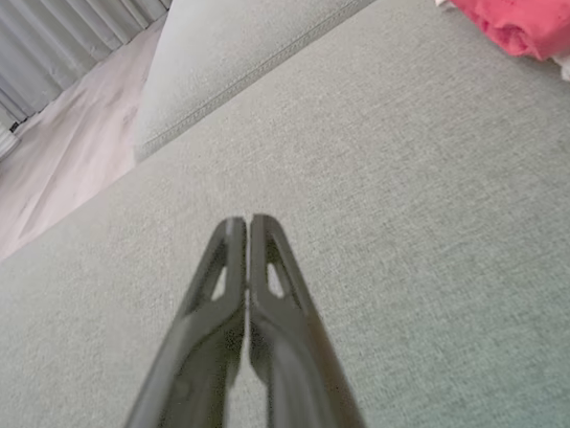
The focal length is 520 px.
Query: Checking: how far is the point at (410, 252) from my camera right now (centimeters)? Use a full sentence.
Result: The scene depth at the point at (410, 252) is 20.4 cm.
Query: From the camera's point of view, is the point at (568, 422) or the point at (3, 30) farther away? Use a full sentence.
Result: Between the point at (3, 30) and the point at (568, 422), the greater distance from the camera belongs to the point at (3, 30).
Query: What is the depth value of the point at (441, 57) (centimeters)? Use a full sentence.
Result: From the lens, the point at (441, 57) is about 28.4 cm away.
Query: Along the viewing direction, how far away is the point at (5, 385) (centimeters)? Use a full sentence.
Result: The range from the camera to the point at (5, 385) is 30.4 cm.
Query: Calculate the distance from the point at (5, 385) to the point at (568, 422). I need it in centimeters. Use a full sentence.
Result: The estimated distance from the point at (568, 422) to the point at (5, 385) is 29.7 cm.
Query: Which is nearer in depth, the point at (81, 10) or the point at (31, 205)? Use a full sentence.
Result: Between the point at (81, 10) and the point at (31, 205), the one that comes first in depth is the point at (31, 205).
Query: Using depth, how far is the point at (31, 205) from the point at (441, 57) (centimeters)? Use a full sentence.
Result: The distance separating the point at (31, 205) and the point at (441, 57) is roughly 208.9 cm.
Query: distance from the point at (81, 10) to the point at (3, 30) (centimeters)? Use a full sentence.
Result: A string stretched from the point at (81, 10) to the point at (3, 30) would measure 59.7 cm.
